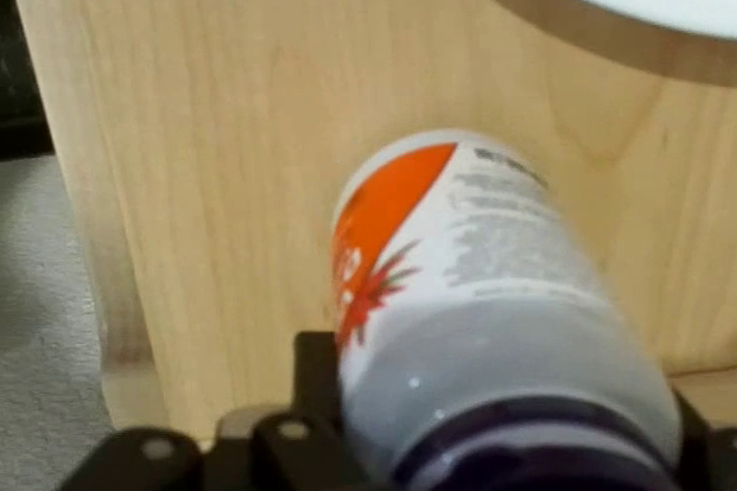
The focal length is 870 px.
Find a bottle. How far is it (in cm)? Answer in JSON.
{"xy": [475, 261], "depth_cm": 14.4}
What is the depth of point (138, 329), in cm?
24.1
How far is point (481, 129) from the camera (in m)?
0.194
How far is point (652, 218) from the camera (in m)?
0.209
